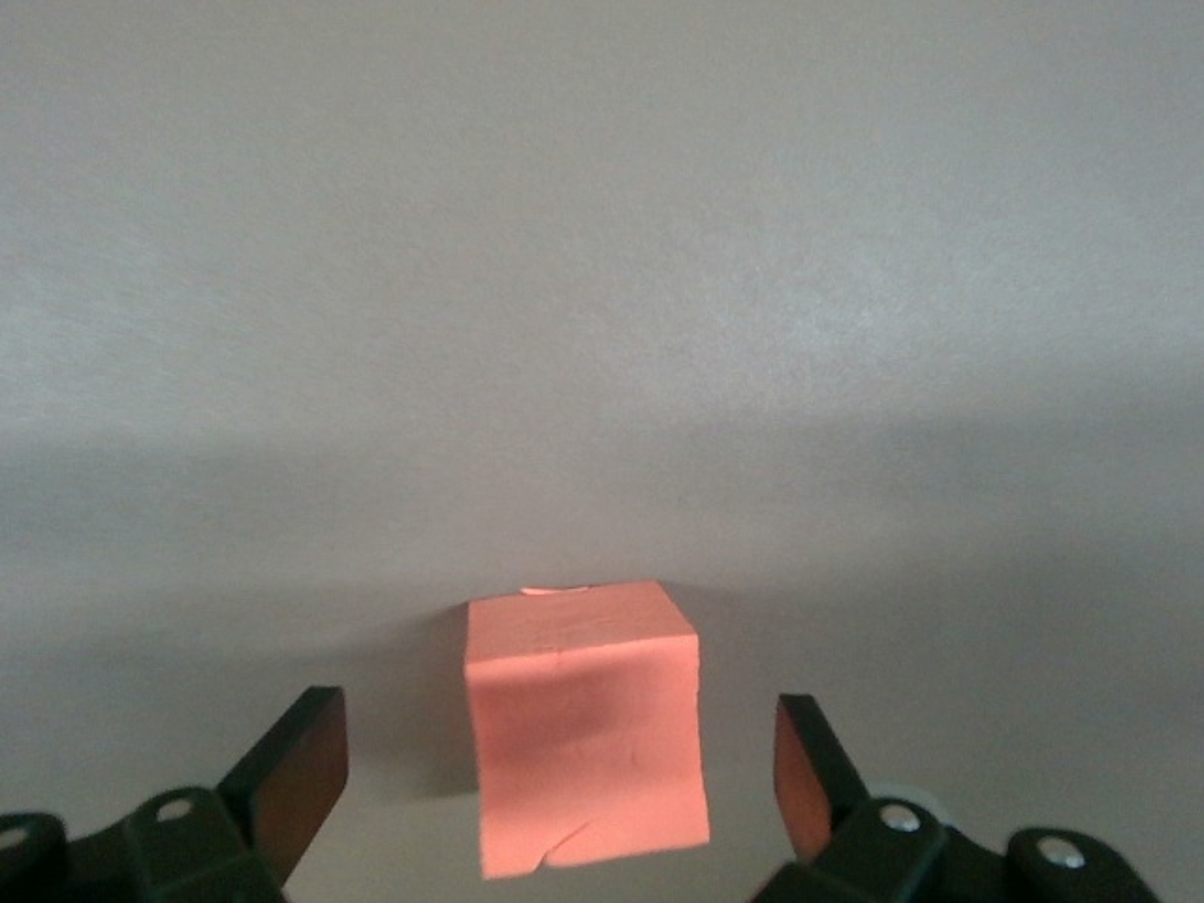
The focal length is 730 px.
From the image, the width of the orange block is estimated at 2.3 inches.
The depth at the orange block is 7.3 inches.
